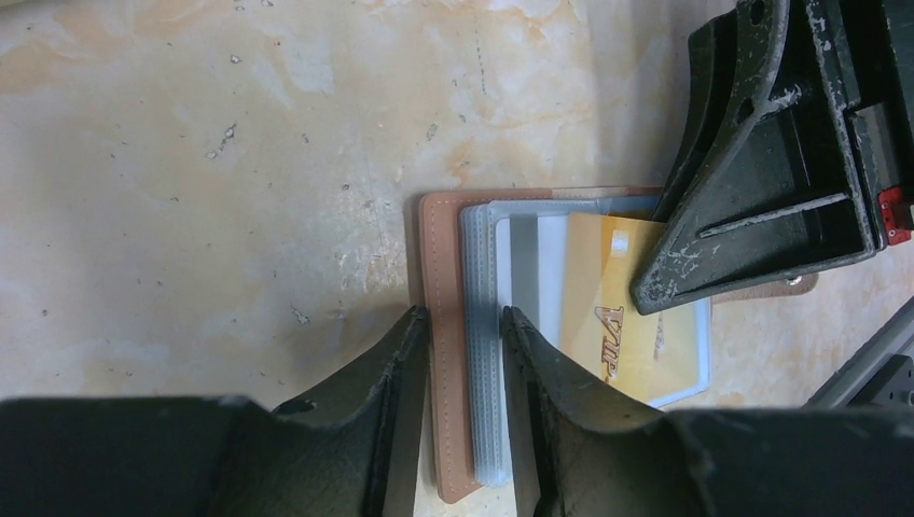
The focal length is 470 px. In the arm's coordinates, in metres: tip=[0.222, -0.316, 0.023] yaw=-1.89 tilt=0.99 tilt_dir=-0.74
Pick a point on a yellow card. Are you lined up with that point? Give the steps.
Yellow card: at (607, 333)
Going straight down, the gripper lands at: (464, 319)
Offset right in the image ~ 0.064 m
Offset up in the image ~ -0.010 m
Image right, in the arm's axes = (cos(yaw), sin(yaw)) = (cos(-1.89), sin(-1.89)) = (-0.314, -0.949)
Image up, in the arm's axes = (-sin(yaw), cos(yaw)) = (0.949, -0.314)
Move = offset right * image right + offset up * image up = 0.064 * (-0.314, -0.949) + (-0.010) * (0.949, -0.314) = (-0.030, -0.058) m
New position = tip + move = (0.222, -0.316) + (-0.030, -0.058) = (0.192, -0.374) m
Length of the move = sqrt((-0.030)**2 + (-0.058)**2) = 0.065 m
Lined up (within 0.02 m)? 0.065 >= 0.02, so no
